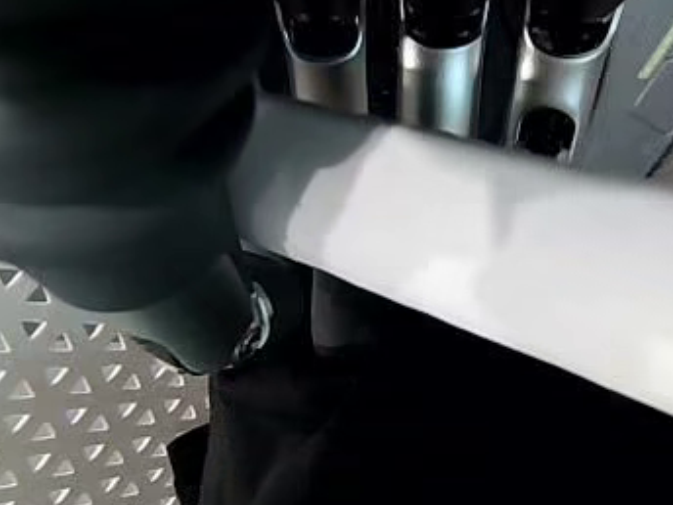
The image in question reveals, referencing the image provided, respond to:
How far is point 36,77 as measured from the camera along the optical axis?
55mm

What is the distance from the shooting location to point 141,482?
0.221 meters

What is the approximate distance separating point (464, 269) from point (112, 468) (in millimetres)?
182

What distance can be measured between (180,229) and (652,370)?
0.183ft

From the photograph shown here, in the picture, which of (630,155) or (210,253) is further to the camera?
(630,155)

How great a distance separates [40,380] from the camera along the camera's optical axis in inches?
7.23

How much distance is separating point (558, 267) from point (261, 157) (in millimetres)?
48

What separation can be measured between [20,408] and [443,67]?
155 mm

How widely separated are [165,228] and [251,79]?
1.9 cm

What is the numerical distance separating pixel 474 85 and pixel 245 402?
0.074 meters

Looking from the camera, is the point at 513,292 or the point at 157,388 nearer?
the point at 513,292

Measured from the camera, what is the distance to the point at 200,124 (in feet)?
0.215

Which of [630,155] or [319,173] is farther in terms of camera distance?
[630,155]

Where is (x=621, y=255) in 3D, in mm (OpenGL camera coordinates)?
(33, 0, -69)

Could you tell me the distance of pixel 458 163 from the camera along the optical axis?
8.2 centimetres

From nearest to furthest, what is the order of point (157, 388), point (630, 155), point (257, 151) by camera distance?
point (257, 151), point (157, 388), point (630, 155)

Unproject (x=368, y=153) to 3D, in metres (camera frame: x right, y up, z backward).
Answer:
(0.005, 0.014, -0.088)

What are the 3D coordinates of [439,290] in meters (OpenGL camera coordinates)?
(0.013, -0.005, -0.078)

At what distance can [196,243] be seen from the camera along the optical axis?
76 millimetres

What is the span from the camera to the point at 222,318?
93 mm

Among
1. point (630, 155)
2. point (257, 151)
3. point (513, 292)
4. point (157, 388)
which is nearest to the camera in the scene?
point (513, 292)

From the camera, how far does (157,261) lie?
74 mm

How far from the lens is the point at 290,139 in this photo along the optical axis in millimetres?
94
